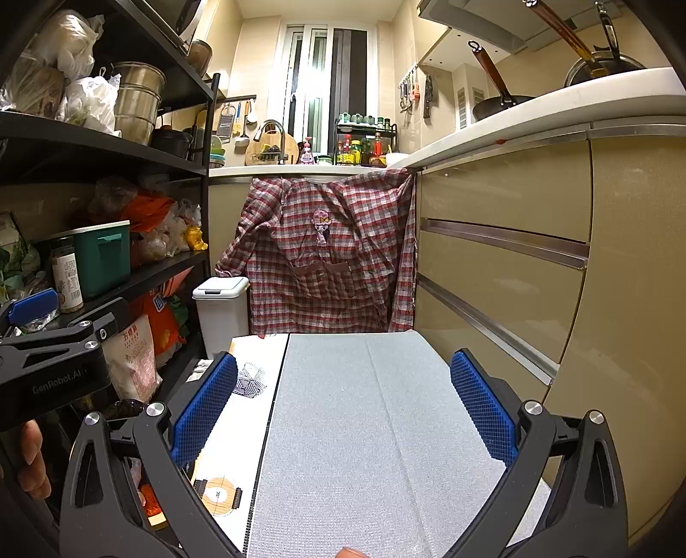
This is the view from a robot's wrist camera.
How far into the scene is the grey textured mat at (x=365, y=429), counting from the camera? Answer in a sentence.
By my estimate, the grey textured mat at (x=365, y=429) is 0.372 meters from the camera.
Tell me the distance from the camera to the surface at (x=442, y=312). Answer in a sentence.
In camera coordinates, the surface at (x=442, y=312) has a depth of 0.657 meters.
Give an estimate of the distance between the surface at (x=290, y=109) and the grey textured mat at (x=365, y=429). Answer in a sentence.
Measured in 3D, the distance from the surface at (x=290, y=109) to the grey textured mat at (x=365, y=429) is 1.935 meters.
How far from the camera would you say the surface at (x=290, y=109) is? Answer in a sentence.
The distance between the lens and the surface at (x=290, y=109) is 1.571 meters.
